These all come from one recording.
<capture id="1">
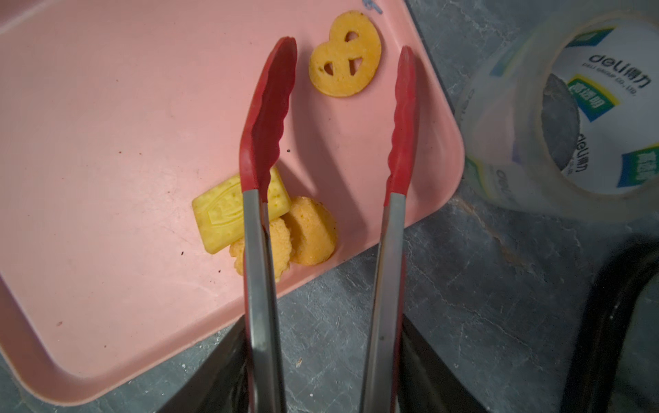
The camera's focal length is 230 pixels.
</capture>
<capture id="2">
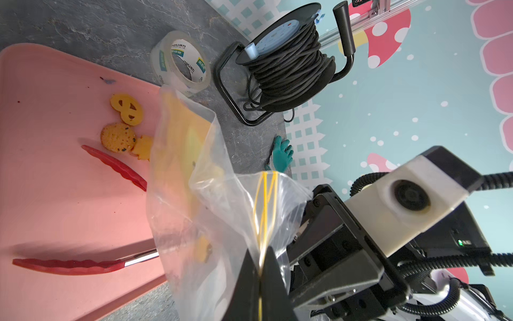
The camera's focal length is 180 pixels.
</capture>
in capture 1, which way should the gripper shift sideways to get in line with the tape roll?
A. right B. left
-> A. right
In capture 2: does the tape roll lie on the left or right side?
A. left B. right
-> A. left
